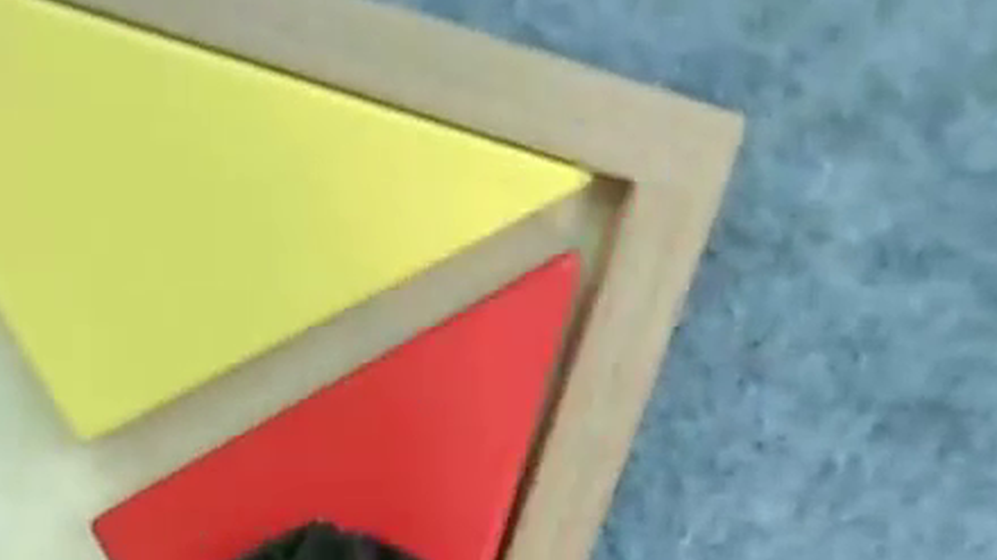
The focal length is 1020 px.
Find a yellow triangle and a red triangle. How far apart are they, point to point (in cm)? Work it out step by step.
Yellow triangle: pixel (162, 205), depth: about 11.5 cm
Red triangle: pixel (408, 452), depth: about 12.1 cm
Gap in the image plane: about 4.0 cm
Depth gap = 12.1 - 11.5 = 0.6 cm
Straight-line distance = sqrt(gap in the image plane^2 + depth gap^2) = sqrt(4.0^2 + 0.6^2) = 4.0 cm
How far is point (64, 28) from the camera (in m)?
0.112
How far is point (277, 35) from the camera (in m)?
0.112
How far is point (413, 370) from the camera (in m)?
0.119
